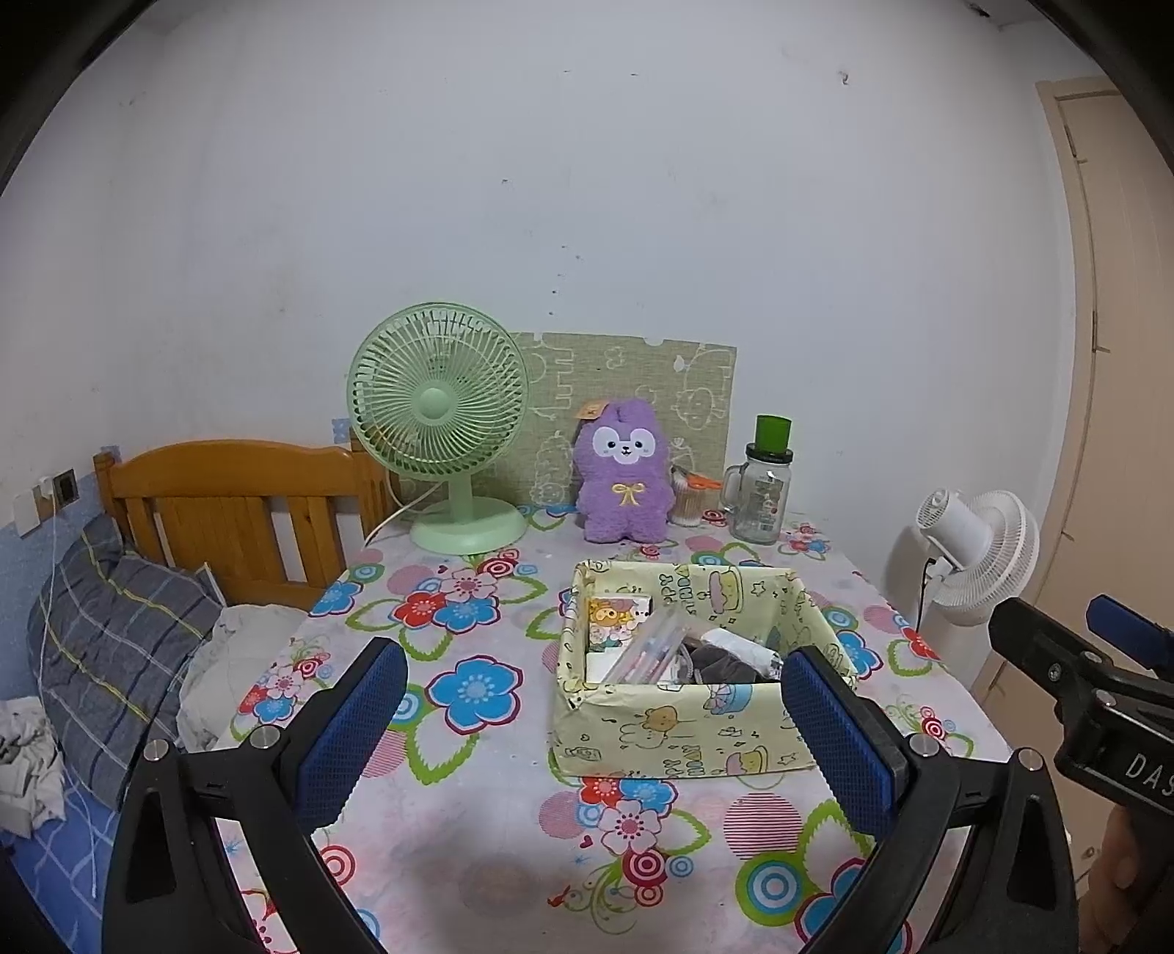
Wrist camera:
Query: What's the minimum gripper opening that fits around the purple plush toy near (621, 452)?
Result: 12.6cm
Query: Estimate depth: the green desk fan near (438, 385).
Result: 45.9cm
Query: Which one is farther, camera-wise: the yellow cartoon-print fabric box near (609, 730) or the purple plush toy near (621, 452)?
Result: the purple plush toy
